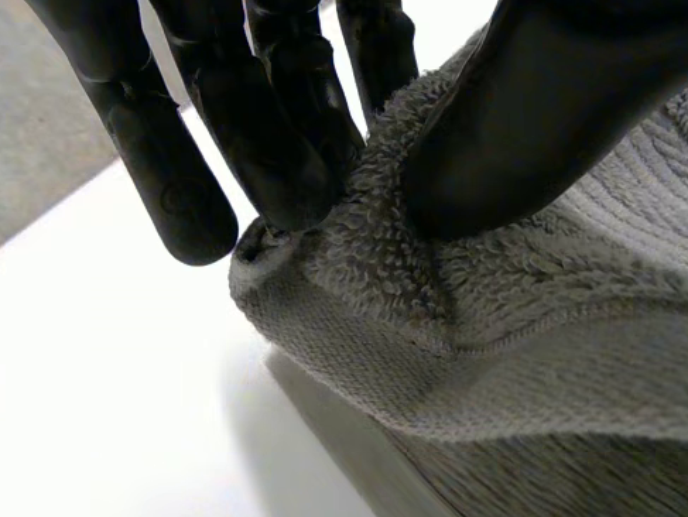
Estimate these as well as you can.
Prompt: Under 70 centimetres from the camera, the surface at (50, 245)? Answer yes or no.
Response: yes

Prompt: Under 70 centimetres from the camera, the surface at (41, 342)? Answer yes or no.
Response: yes

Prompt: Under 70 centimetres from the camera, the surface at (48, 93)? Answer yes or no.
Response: yes

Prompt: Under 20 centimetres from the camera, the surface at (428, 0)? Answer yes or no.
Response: no

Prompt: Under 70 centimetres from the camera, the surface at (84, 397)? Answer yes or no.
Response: yes

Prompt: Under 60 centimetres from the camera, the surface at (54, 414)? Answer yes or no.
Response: yes

